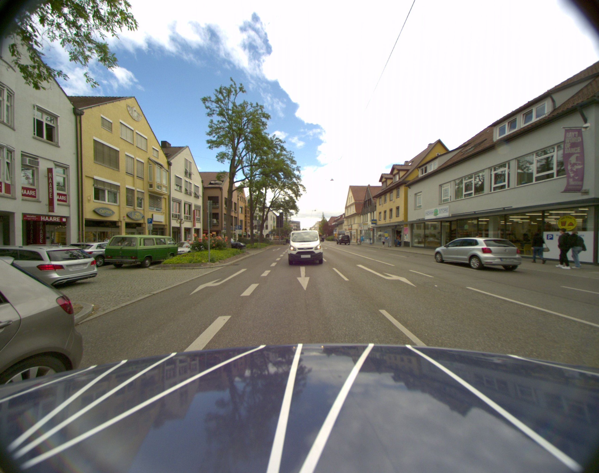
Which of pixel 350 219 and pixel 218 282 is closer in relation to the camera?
pixel 218 282

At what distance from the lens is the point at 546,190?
39.3 ft

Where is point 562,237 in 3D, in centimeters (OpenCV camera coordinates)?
(1192, -7, 957)

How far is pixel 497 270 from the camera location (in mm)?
8336

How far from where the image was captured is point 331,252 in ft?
64.9

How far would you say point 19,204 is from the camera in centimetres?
1307

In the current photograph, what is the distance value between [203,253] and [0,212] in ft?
35.9

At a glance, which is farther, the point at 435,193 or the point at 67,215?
the point at 435,193

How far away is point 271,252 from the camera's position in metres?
24.1

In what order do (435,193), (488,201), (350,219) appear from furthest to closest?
(350,219) > (435,193) > (488,201)

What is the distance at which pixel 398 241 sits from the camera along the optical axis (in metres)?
28.5

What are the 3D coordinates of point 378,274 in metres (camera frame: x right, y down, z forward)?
(3.17, 1.44, 8.61)

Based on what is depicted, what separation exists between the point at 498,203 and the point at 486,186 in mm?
1820

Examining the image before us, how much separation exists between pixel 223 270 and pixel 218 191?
34032 millimetres

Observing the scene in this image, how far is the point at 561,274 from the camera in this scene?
8.61 meters

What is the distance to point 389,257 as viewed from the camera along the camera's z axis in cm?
1491

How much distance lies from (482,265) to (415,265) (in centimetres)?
269

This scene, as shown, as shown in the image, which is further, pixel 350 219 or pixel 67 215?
pixel 350 219

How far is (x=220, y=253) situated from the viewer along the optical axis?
50.0 feet

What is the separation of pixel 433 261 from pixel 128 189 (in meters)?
27.9

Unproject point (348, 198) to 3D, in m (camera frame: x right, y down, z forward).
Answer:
(13.72, -11.72, 60.40)

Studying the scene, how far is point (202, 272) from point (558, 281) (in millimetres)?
14429

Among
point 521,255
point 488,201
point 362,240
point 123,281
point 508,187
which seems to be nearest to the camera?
point 521,255
